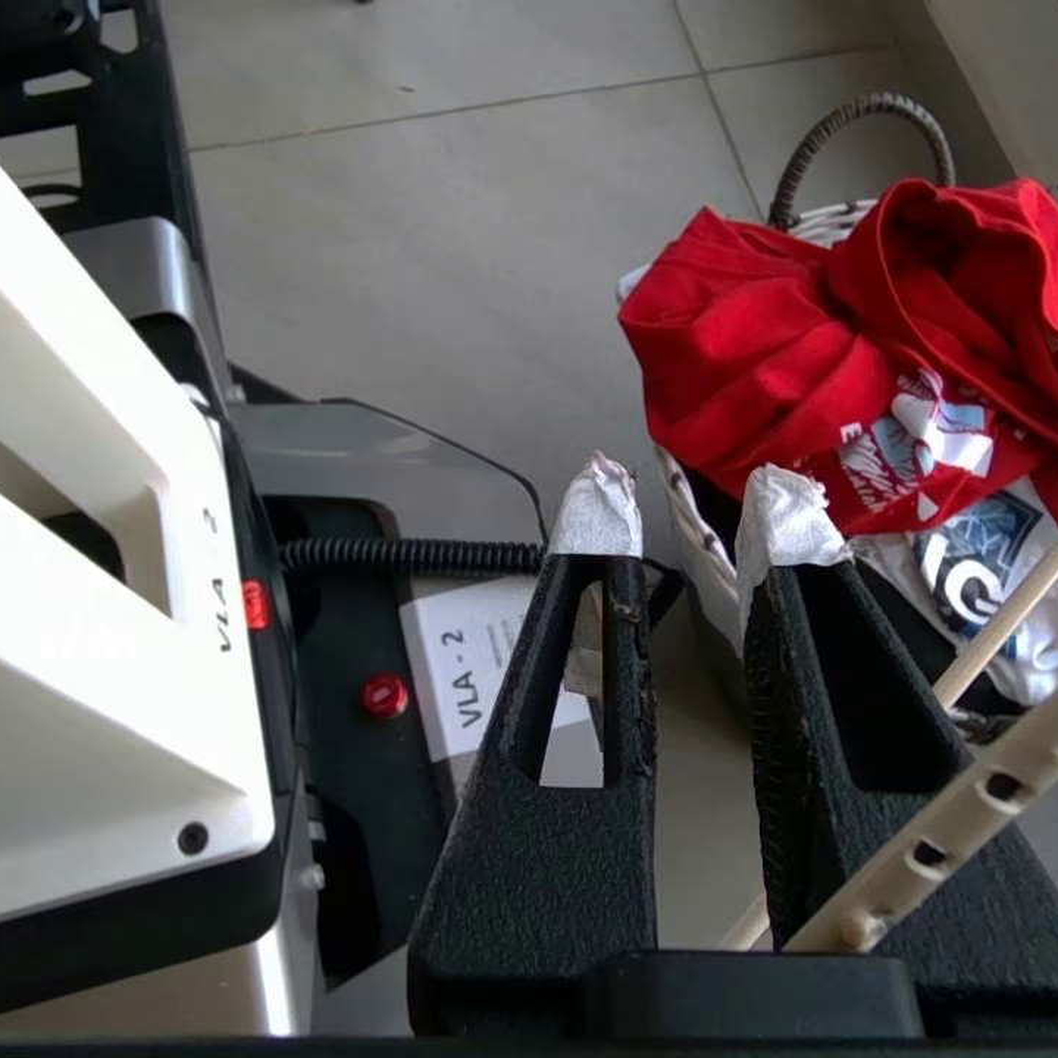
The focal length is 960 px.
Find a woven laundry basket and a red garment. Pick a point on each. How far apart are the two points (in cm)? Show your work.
Woven laundry basket: at (713, 570), depth ~ 54.4 cm
Red garment: at (948, 313), depth ~ 55.6 cm
Difference across the image ~ 20.3 cm
Depth difference = 55.6 - 54.4 = 1.2 cm
Distance = sqrt(difference across the image**2 + depth difference**2) = sqrt(20.3**2 + 1.2**2) = 20.3 cm
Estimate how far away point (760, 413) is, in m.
0.539
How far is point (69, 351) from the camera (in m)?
0.304
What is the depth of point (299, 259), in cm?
101.7
